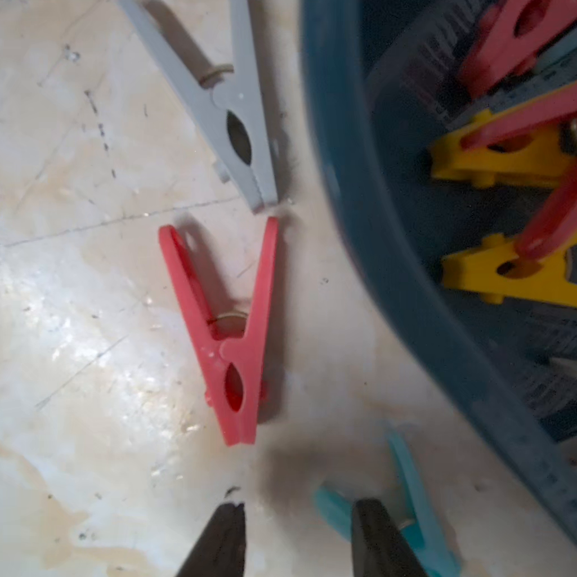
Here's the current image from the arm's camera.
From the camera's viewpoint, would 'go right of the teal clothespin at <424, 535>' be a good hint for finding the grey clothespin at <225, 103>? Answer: no
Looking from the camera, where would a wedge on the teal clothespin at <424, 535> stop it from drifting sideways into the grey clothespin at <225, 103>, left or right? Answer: left
